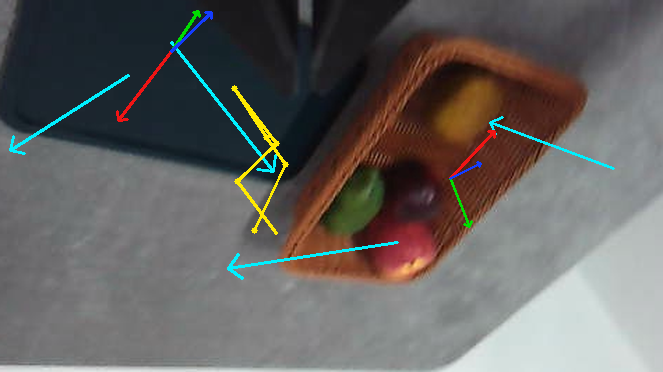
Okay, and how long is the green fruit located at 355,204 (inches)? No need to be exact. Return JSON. {"estimate_in": 3}
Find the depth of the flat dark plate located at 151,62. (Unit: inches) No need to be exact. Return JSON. {"estimate_in": 19}
